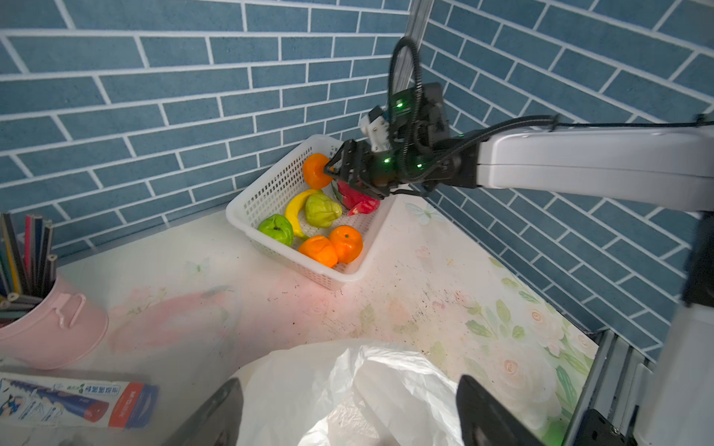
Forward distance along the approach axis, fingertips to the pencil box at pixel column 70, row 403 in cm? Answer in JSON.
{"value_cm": 13.0}
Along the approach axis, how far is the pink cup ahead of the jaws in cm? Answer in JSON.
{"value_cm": 17.0}
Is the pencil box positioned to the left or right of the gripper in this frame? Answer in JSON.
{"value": "left"}
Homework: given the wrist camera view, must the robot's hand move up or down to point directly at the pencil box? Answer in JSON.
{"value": "down"}
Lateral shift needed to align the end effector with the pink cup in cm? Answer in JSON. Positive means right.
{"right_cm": -36.4}
